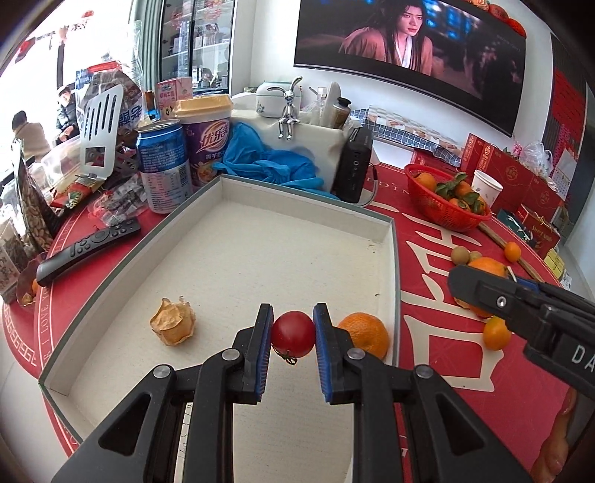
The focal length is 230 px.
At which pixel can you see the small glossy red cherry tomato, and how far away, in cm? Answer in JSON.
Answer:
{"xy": [293, 333], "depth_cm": 10.3}

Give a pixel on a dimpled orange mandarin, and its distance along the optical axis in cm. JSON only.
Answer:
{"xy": [366, 334], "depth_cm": 12.7}

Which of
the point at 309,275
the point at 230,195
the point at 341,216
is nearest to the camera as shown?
the point at 309,275

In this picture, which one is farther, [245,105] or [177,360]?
[245,105]

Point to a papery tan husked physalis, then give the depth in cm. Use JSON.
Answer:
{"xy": [173, 322], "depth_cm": 12.5}

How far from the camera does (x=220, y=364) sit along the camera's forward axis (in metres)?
0.07

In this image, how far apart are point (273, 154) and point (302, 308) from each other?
0.668ft

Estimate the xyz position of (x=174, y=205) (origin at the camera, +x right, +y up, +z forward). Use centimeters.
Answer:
(-14.1, 5.9, 24.5)

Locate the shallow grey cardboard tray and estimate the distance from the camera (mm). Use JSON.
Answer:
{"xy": [395, 260], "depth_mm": 178}

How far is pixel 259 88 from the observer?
23.9 centimetres

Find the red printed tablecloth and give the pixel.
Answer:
[442,368]

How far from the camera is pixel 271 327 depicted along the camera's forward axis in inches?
4.26

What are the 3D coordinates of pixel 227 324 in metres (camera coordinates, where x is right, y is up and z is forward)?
(-0.047, -0.051, 0.157)

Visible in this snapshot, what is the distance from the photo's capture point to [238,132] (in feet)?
0.87

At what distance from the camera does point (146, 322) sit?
0.482 ft

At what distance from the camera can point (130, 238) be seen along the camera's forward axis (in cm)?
21.4

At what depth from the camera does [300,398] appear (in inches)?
4.87

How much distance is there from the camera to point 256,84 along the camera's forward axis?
62.81 inches

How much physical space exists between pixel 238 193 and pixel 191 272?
0.12 metres

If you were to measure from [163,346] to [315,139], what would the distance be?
0.880 ft

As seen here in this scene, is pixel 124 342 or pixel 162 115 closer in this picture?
pixel 124 342

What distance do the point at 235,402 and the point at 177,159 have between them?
0.799ft
